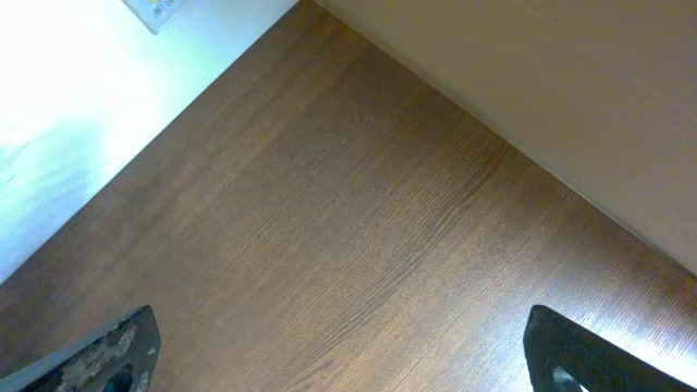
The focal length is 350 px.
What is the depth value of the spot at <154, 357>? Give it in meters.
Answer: 0.093 meters
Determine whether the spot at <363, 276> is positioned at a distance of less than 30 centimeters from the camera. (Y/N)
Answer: N
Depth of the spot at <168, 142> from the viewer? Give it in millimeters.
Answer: 543 millimeters
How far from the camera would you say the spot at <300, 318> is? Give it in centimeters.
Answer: 45.5 centimeters
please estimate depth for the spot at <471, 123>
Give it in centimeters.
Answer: 49.8 centimeters
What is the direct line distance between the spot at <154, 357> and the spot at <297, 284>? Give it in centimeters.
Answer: 38.1 centimeters
